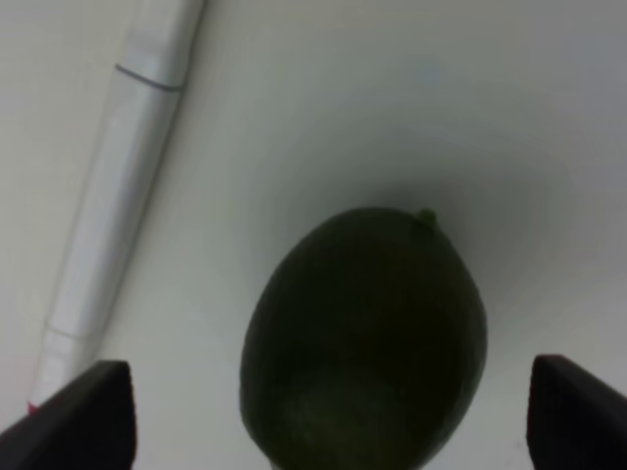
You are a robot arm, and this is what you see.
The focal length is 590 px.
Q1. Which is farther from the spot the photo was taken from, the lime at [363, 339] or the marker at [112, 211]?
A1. marker

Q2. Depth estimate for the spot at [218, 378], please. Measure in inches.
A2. 8.2

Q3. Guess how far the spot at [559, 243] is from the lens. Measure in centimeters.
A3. 18.1

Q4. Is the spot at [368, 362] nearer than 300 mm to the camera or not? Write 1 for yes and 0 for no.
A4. 1

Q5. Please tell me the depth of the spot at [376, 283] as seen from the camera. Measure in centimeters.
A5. 13.4

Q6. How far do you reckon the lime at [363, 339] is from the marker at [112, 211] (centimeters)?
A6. 10.1

